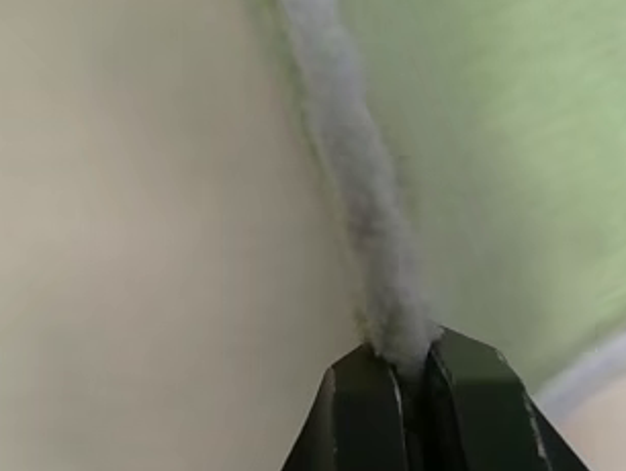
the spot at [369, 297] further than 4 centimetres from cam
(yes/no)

Yes.

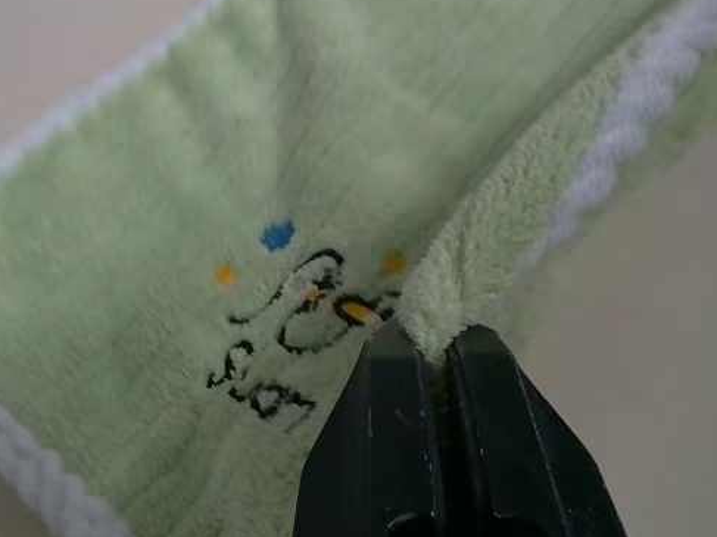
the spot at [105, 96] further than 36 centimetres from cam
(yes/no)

No.

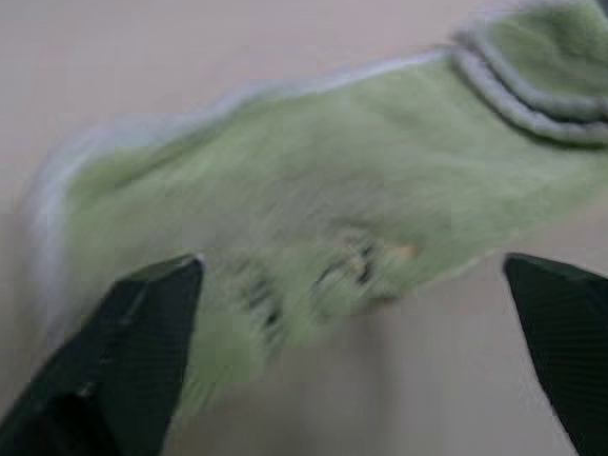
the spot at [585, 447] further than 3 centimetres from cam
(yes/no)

Yes.

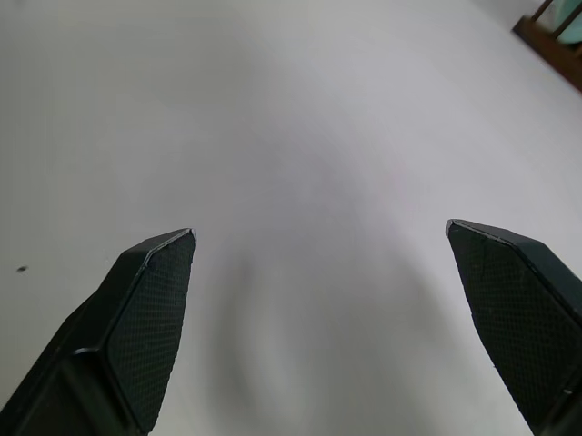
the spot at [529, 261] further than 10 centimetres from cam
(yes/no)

No.

